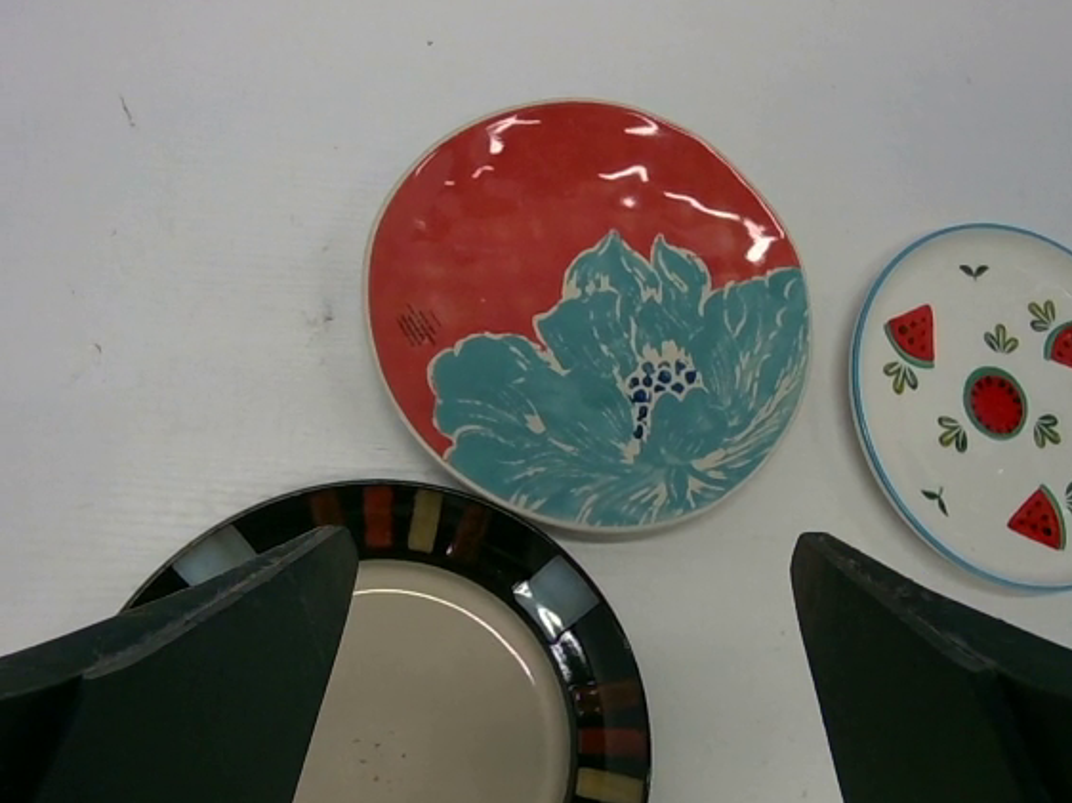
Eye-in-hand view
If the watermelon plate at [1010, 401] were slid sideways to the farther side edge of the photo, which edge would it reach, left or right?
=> left
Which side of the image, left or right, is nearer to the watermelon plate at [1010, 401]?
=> right
